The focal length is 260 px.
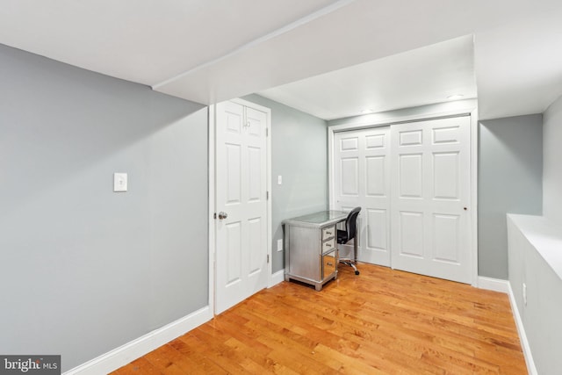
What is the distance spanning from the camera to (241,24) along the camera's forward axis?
114 centimetres

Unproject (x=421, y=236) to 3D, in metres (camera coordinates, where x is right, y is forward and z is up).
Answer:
(1.88, 3.41, -0.66)

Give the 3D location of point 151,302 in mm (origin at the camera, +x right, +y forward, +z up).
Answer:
(-990, 1951, -879)

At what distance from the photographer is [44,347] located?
1465 mm

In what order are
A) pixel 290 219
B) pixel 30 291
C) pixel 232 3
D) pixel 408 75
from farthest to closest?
pixel 290 219 → pixel 408 75 → pixel 30 291 → pixel 232 3

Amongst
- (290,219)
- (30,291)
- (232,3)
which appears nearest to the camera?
(232,3)

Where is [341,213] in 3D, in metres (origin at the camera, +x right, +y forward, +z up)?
(0.90, 3.84, -0.40)

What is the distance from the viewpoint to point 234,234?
2664 mm

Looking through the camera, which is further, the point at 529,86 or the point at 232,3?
the point at 529,86

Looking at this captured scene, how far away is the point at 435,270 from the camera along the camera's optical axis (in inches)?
130

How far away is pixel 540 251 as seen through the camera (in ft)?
4.33

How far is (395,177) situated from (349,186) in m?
0.70

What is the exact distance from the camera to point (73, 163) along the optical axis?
61.4 inches

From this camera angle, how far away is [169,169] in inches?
81.1

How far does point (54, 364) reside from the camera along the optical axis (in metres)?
1.50

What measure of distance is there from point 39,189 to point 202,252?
4.07 feet

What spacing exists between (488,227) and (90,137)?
395 centimetres

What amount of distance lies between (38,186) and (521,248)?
10.7 feet

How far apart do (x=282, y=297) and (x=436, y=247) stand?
6.92 ft

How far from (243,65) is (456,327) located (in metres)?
2.69

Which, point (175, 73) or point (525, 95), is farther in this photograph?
point (525, 95)

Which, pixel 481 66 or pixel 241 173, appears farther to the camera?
pixel 241 173

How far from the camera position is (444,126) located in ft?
10.5
